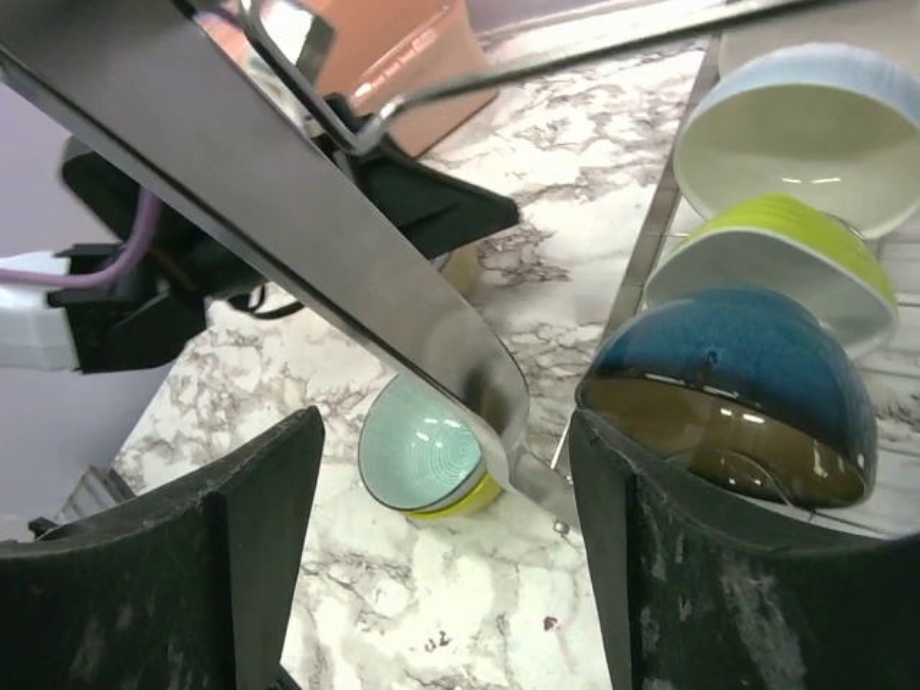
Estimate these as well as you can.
**sideways offset the lime-green round ceramic bowl @ (x=771, y=243) vs gripper
Measure in centimetres.**
Right by 13.9 centimeters

**Moving forward 30 centimeters along where it's aimed, does the hand stay short of the lime-green round ceramic bowl @ (x=771, y=243)? (yes/no)**
No

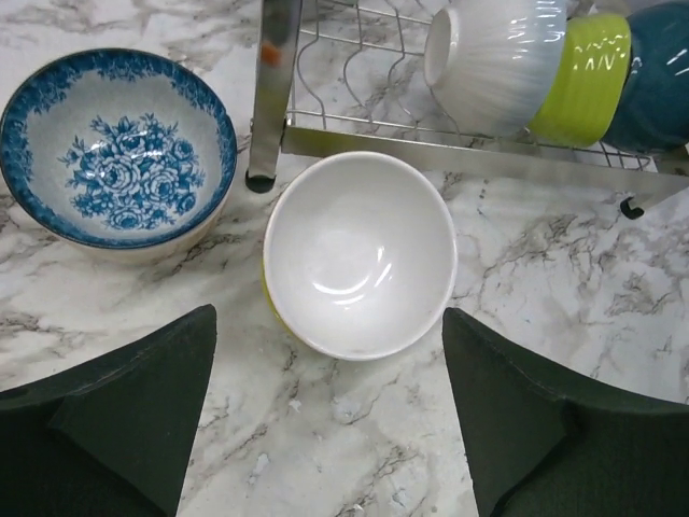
**sideways offset the blue-and-white patterned bowl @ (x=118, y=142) vs gripper
Measure in centimetres.**
Left by 14.2 centimeters

**Moving forward 30 centimeters along where it's aimed, does the hand stay short of the blue-and-white patterned bowl? (yes/no)**
No

